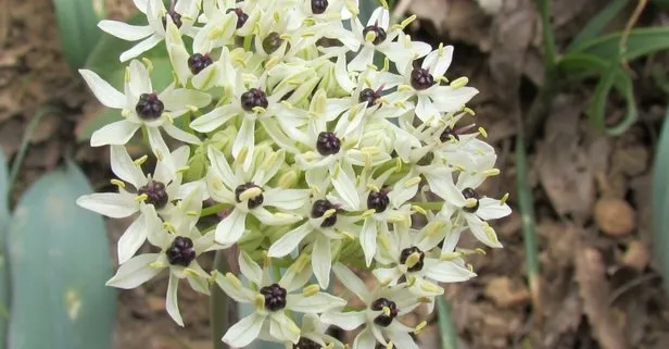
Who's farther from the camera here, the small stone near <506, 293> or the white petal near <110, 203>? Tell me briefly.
The small stone is deeper.
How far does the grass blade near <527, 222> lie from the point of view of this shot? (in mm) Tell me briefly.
Roughly 361 millimetres from the viewpoint.
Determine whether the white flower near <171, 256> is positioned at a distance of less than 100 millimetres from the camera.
Nope.
